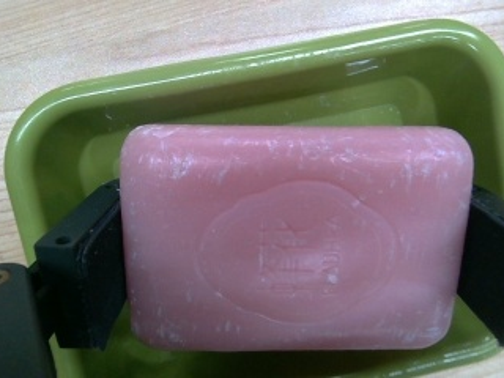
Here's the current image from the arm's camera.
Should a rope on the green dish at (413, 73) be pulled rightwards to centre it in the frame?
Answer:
no
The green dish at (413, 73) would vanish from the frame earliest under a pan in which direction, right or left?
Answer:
left
